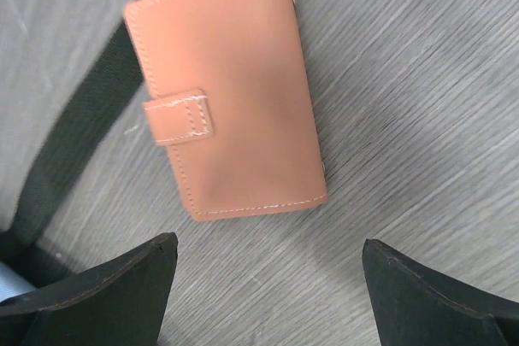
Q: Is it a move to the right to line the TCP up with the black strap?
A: No
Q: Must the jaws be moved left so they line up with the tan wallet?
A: Yes
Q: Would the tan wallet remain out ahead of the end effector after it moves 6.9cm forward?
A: No
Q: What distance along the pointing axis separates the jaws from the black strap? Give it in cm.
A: 7.6cm
